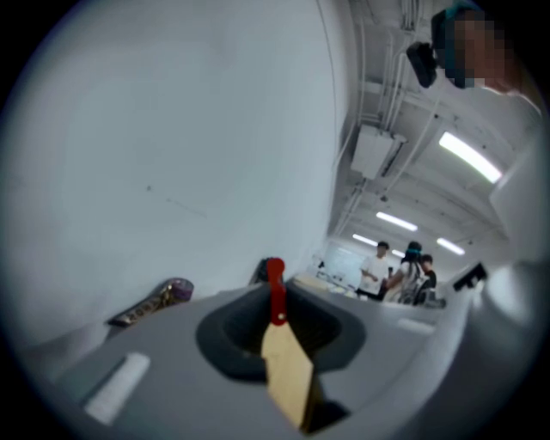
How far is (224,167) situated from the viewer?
0.858 ft

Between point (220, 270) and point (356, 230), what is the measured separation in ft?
19.88

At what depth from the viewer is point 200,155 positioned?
0.20 m

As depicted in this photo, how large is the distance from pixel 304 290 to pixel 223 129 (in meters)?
0.30

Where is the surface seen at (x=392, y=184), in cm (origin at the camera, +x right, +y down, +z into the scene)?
(226.6, -69.9, 198.8)

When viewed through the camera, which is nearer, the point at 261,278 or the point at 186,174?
the point at 186,174

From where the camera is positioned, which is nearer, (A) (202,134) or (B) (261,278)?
(A) (202,134)

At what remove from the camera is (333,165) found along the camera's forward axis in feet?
4.56

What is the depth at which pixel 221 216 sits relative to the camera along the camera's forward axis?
303 millimetres

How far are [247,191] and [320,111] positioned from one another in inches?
27.22

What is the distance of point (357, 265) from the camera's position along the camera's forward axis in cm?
504.3

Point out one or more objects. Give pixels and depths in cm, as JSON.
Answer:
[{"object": "red stick", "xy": [276, 289], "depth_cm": 10.0}]

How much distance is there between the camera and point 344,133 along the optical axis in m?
1.44

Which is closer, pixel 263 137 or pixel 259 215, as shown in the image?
pixel 263 137

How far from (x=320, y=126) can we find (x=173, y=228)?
0.87m

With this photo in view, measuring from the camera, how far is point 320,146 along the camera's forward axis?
776mm

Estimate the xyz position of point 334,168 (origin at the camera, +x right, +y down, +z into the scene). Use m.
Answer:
(0.772, -0.679, 1.569)

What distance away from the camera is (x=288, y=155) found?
0.47 metres
